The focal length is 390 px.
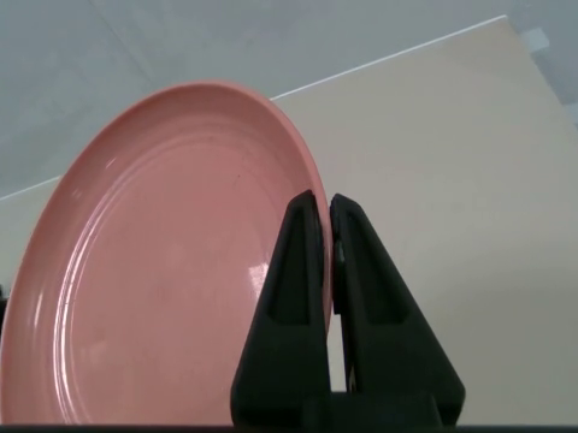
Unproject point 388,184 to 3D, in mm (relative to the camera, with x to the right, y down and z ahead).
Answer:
(108, -35, 425)

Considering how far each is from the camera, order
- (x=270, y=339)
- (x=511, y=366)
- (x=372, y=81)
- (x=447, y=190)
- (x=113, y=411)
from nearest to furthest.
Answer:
(x=270, y=339) < (x=113, y=411) < (x=511, y=366) < (x=447, y=190) < (x=372, y=81)

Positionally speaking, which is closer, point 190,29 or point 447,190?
point 447,190

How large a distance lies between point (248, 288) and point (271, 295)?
0.189ft

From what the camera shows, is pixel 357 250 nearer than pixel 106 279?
Yes

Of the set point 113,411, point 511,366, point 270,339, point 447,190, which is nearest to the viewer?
point 270,339

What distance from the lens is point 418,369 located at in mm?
71

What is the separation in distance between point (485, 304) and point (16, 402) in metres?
0.292

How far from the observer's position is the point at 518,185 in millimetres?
348

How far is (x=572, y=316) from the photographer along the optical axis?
10.20 inches

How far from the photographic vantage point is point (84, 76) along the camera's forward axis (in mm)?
791

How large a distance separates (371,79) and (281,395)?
593 mm

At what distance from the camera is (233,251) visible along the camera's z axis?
0.485ft

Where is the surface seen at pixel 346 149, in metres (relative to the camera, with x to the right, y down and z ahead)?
(0.073, -0.087, 0.505)

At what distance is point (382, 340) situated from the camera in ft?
0.248

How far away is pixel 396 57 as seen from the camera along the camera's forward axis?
608mm

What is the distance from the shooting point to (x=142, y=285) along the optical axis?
0.541 ft

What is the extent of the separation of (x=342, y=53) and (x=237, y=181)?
580 mm

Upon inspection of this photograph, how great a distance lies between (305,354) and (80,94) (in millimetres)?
926

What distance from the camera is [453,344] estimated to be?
0.284 m

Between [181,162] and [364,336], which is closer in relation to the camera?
[364,336]

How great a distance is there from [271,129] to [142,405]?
0.114 meters

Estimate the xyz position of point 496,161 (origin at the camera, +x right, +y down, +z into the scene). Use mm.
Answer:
(203, -54, 377)
